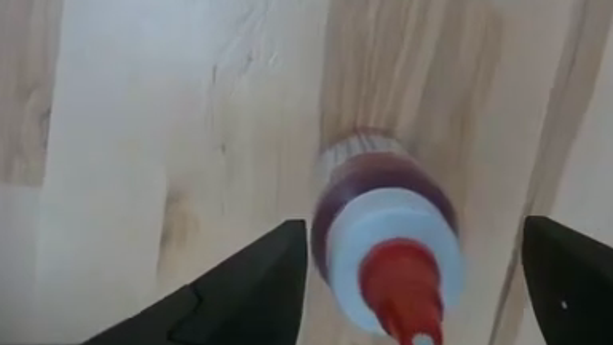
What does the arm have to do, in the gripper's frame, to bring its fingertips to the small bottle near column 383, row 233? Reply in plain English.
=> Roughly 0.8 centimetres to the left, 0.5 centimetres up and 0.6 centimetres back.
